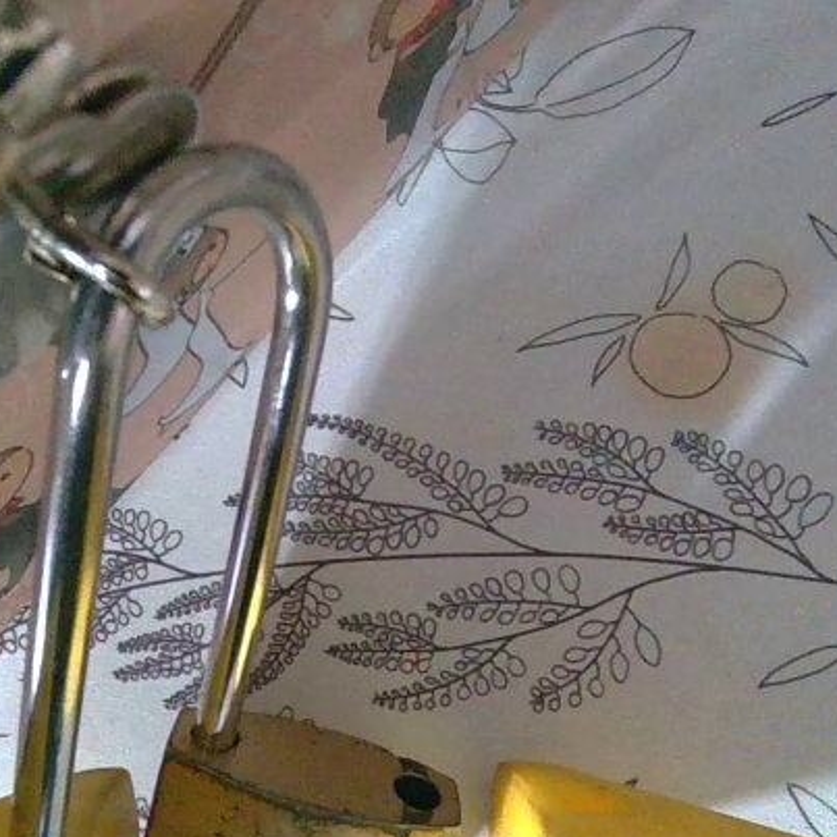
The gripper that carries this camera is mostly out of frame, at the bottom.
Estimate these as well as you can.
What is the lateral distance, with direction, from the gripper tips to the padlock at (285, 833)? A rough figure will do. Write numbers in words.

three millimetres left

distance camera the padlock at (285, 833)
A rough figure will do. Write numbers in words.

seventy-nine millimetres

